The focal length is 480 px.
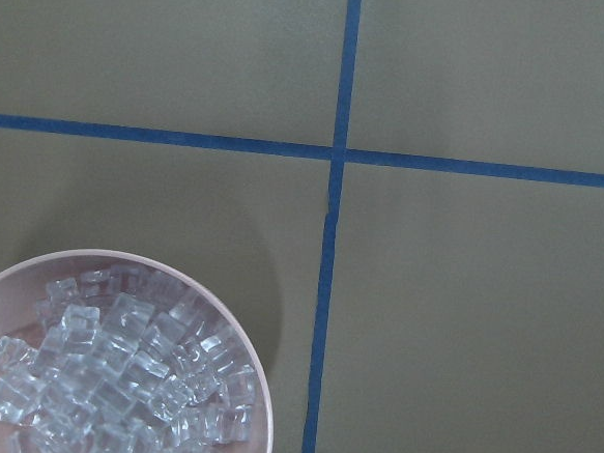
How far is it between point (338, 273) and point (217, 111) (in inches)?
5.99

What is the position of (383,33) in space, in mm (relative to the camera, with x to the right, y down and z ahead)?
(61, -145, 361)

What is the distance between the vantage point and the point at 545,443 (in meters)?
0.37

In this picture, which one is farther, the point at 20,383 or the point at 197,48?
the point at 197,48

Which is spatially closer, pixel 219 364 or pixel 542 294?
pixel 219 364

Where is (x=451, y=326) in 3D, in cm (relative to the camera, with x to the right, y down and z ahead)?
(11.4, 7.6, 36.6)

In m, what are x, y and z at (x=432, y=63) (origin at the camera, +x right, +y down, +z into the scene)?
(0.098, -0.123, 0.362)

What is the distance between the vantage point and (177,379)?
1.016 feet

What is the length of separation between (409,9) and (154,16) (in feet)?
0.63

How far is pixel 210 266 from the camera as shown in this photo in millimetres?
362

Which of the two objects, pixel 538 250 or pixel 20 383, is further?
pixel 538 250

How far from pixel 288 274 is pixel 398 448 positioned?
0.520 feet

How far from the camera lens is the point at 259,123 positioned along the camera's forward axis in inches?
14.19

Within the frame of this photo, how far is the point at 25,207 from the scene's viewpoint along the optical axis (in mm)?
359

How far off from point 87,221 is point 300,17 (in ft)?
0.73

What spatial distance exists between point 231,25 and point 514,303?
0.30 m

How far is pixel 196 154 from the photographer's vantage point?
360mm

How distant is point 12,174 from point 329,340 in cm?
26.9

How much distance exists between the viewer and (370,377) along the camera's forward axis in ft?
1.20

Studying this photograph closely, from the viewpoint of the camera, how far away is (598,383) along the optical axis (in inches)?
14.51

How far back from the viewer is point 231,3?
1.176 ft
